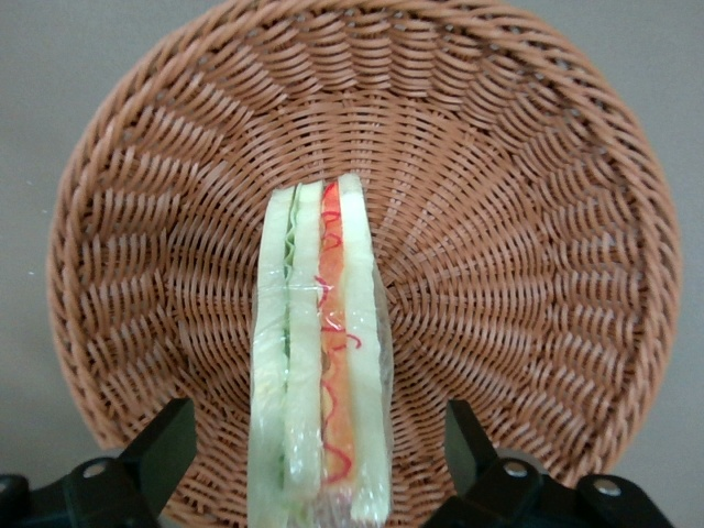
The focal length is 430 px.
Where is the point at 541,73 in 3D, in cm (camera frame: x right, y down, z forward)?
(7.7, -8.2, 17.6)

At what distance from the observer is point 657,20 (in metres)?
0.226

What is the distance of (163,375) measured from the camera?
0.790ft

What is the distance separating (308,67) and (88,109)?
0.129 meters

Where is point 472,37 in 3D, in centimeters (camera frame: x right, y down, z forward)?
(5.0, -9.8, 17.9)

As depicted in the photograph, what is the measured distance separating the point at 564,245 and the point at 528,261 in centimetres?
2.0

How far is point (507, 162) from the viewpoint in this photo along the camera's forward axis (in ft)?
0.738

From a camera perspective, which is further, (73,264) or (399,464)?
(399,464)

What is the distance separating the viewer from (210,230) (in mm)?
233

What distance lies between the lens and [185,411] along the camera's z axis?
14.1 cm

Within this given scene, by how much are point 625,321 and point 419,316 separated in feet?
0.332

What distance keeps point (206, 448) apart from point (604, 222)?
0.241 meters

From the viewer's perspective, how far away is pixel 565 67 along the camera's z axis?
0.583 ft

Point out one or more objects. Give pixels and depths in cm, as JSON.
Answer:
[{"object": "woven basket", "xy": [517, 242], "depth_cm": 22.9}]

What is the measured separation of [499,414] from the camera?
249mm

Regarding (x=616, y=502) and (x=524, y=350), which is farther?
(x=524, y=350)

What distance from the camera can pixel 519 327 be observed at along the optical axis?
0.786ft

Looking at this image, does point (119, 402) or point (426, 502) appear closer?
point (119, 402)
